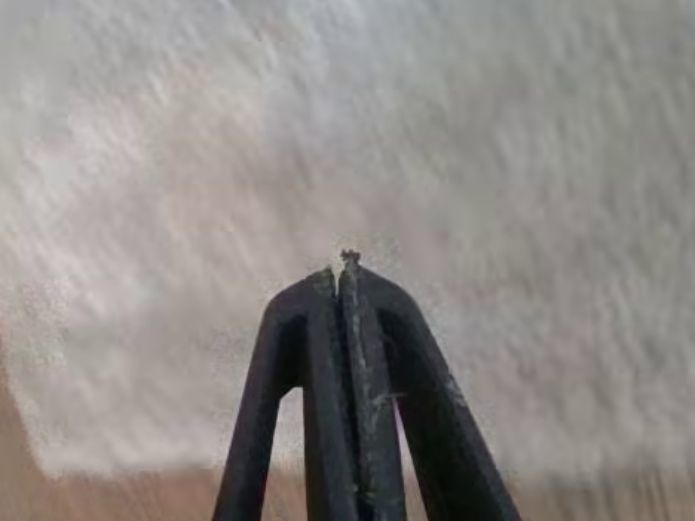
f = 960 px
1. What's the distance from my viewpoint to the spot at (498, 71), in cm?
18.2 cm
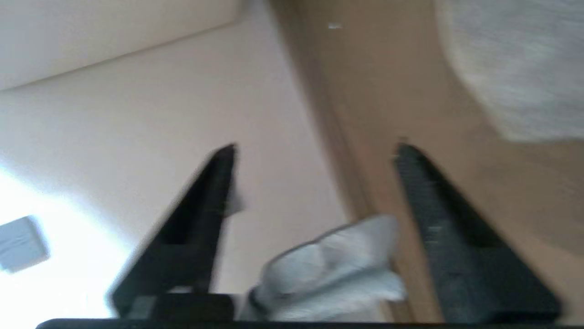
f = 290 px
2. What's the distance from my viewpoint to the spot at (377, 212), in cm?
72.4 cm
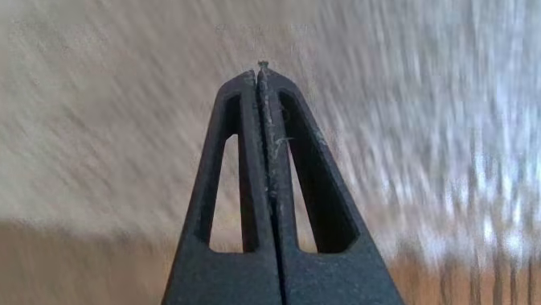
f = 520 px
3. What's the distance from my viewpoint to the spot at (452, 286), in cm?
14.7 cm
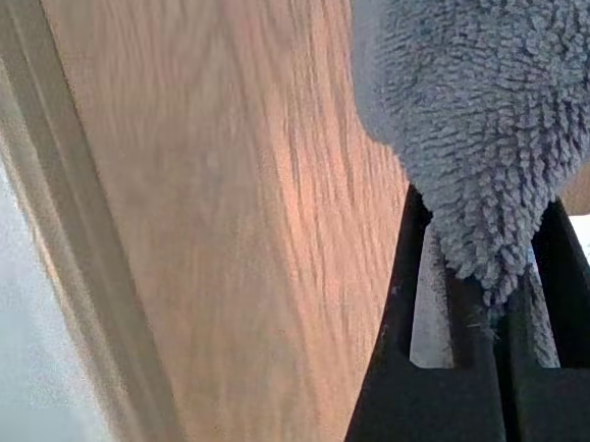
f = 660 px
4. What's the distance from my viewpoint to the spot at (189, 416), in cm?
64.7 cm
